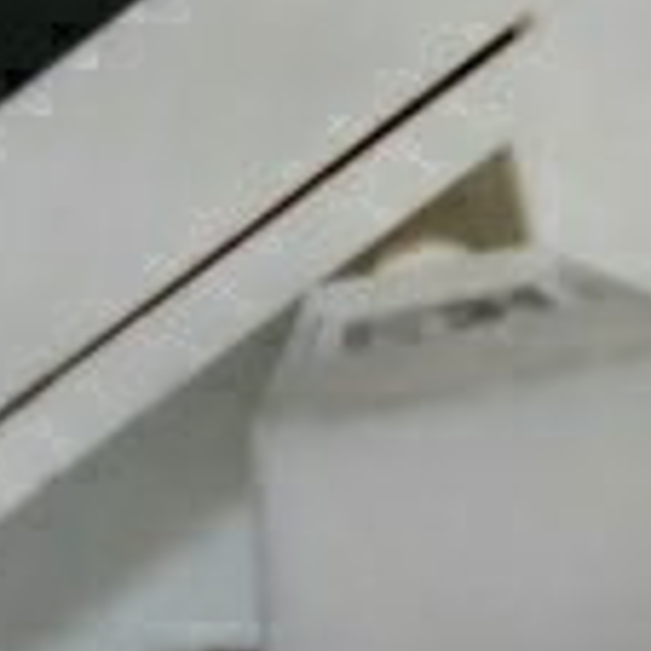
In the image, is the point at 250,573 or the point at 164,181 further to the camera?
the point at 250,573

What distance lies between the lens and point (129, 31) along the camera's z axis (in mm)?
124

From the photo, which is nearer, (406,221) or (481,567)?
(481,567)

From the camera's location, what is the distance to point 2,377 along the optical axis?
0.129m

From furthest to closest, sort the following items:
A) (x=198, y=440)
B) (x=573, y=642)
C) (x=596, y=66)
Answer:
(x=198, y=440), (x=596, y=66), (x=573, y=642)

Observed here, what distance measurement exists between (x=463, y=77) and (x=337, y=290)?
0.034 meters

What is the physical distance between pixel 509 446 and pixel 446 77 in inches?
2.48

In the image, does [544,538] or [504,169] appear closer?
[544,538]

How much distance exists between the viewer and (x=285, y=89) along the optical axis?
0.404 ft

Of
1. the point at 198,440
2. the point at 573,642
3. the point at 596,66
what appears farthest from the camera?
the point at 198,440

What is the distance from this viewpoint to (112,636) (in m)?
0.157

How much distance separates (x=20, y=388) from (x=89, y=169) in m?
0.019

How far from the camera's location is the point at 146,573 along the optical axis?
6.14 inches

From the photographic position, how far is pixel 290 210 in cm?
12.4

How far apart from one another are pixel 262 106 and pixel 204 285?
0.051 ft

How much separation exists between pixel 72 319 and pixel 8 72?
0.041 m

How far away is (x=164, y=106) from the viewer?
12.5cm

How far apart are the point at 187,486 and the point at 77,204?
0.125 ft

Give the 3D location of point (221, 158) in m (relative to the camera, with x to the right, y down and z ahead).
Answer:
(-0.014, -0.013, 0.124)

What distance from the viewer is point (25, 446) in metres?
0.129

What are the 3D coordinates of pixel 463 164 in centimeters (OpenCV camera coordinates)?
(1.9, -1.2, 12.1)

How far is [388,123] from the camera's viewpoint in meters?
0.123

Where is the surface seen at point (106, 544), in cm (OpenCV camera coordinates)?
(-3.6, 2.0, 15.6)
